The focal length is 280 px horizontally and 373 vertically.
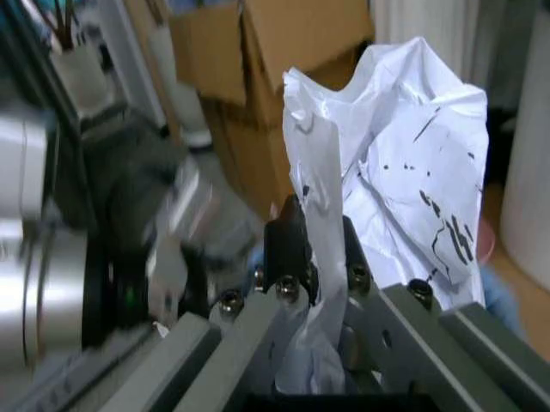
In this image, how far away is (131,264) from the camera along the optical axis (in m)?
0.19

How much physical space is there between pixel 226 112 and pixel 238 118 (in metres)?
0.07

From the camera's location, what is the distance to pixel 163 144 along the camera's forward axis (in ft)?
5.69

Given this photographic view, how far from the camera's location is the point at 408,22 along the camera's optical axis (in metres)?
0.64

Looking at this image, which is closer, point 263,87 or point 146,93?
point 263,87

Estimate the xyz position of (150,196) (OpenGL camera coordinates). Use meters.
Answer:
(-0.584, 0.040, -1.326)

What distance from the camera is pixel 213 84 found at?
2.595 feet

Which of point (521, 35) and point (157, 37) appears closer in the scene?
point (521, 35)

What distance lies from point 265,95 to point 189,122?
90.8 centimetres

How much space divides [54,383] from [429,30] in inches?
42.04

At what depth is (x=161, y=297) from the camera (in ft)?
0.63

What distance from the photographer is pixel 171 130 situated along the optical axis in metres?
1.77

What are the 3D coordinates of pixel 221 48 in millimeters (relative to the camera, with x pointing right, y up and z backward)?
(-130, 305, -704)

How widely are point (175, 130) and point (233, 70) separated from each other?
3.729ft

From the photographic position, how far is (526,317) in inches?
22.37

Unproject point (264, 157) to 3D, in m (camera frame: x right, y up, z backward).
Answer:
(-0.022, 0.108, -0.801)

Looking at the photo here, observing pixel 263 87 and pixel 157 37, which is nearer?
pixel 263 87

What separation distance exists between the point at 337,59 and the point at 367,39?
0.09 meters

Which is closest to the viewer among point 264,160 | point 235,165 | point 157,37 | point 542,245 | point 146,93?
point 542,245

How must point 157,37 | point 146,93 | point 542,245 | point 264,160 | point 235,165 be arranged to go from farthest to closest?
point 146,93, point 157,37, point 235,165, point 264,160, point 542,245

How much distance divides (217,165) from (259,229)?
1.670 ft

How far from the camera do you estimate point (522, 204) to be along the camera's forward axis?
1.960 ft

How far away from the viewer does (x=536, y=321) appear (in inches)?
22.08
